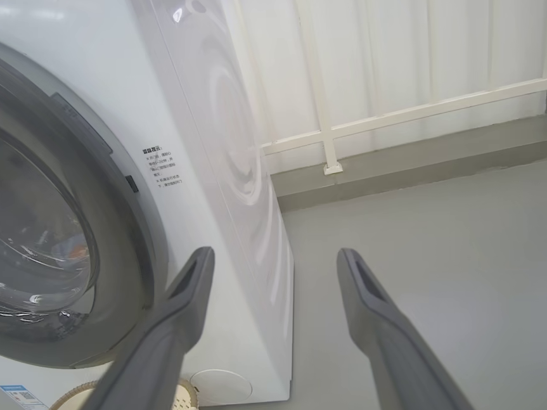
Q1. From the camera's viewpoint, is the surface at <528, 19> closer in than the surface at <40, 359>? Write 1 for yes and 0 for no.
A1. 0

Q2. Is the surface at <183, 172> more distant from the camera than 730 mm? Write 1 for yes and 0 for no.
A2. 0

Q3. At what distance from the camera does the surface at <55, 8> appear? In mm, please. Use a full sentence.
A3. The surface at <55, 8> appears at a camera distance of 280 mm.

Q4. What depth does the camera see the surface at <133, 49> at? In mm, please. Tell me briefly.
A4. The depth of the surface at <133, 49> is 294 mm.

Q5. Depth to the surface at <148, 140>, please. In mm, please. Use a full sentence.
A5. Looking through the camera, the surface at <148, 140> is about 332 mm away.

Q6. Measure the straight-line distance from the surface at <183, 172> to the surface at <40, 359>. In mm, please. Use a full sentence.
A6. The distance separating the surface at <183, 172> and the surface at <40, 359> is roughly 405 mm.

